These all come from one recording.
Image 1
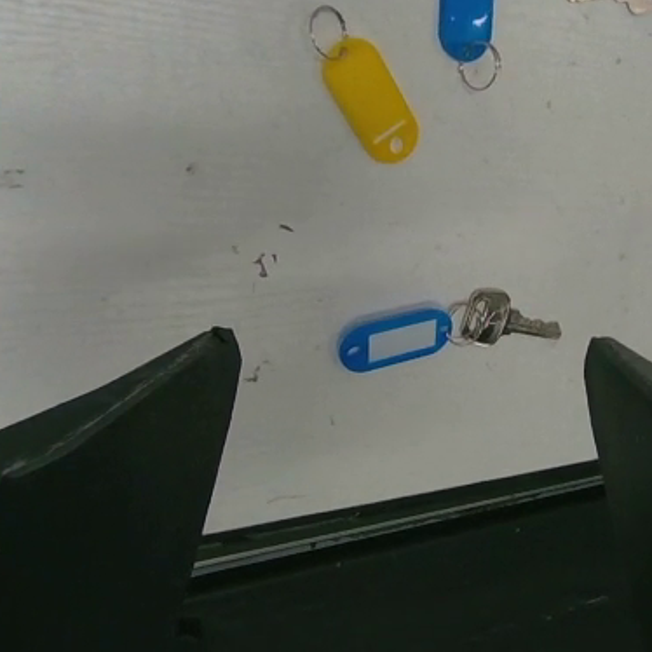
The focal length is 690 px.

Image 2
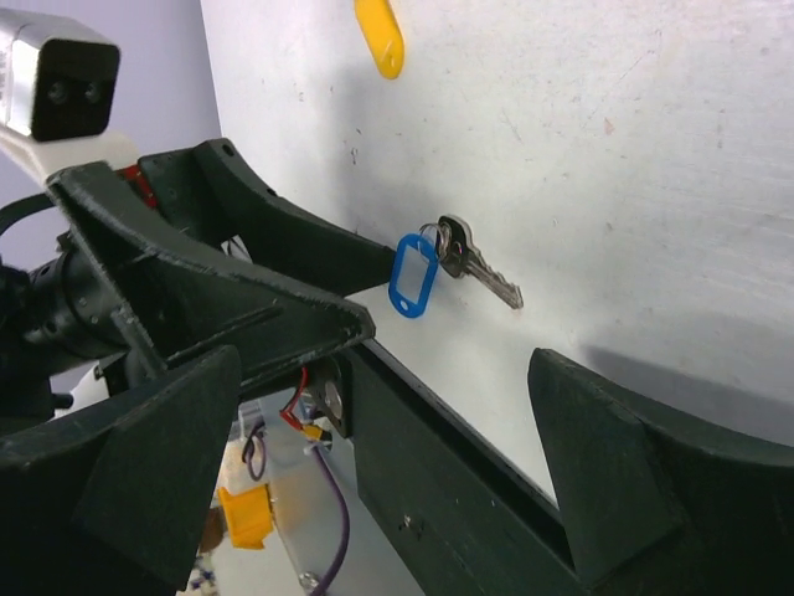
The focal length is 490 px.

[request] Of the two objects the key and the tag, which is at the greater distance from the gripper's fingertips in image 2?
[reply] The tag.
